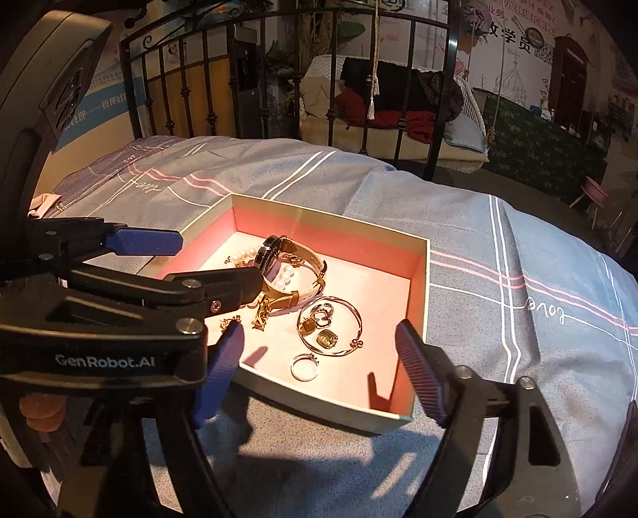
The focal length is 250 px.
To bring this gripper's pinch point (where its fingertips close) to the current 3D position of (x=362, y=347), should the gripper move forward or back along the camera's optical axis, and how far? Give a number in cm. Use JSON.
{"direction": "forward", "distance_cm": 4.2}

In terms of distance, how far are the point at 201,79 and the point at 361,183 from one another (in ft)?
2.59

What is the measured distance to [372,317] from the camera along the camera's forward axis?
191 mm

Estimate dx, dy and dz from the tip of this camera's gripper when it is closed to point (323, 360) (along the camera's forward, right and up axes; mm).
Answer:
(34, 3, -36)

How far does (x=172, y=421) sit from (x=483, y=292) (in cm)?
26.0

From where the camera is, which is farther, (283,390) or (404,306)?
(404,306)

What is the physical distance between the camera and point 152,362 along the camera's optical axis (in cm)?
5.3

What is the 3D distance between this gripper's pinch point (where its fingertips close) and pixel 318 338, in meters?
0.05

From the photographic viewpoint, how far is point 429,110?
3.562 feet

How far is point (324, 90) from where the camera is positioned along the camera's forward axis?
1.23m

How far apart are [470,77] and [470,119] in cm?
104.3

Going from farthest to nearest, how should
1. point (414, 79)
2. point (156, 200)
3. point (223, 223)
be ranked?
point (414, 79), point (156, 200), point (223, 223)

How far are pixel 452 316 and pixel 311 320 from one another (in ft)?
0.40

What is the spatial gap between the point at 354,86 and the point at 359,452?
61.72 inches

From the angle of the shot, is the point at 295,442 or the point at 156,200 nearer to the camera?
the point at 295,442

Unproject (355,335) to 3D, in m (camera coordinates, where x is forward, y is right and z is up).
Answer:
(0.178, 0.029, -0.059)

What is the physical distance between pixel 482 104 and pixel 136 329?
7.844ft

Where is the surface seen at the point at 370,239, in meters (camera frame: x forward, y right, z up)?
(0.213, 0.046, 0.016)

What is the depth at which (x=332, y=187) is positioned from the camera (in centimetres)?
33.0

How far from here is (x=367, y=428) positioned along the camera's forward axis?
116mm

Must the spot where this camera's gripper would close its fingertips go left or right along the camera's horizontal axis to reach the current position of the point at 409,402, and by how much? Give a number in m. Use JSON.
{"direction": "right", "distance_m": 0.044}

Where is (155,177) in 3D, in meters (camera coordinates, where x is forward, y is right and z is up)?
(0.371, -0.304, 0.152)

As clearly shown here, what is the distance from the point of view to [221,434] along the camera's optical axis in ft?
0.38

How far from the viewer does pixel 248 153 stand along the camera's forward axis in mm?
407

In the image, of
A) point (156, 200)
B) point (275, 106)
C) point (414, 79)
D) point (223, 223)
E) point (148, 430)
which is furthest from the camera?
point (275, 106)

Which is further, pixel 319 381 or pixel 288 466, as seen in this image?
pixel 319 381

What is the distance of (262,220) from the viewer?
0.24 metres
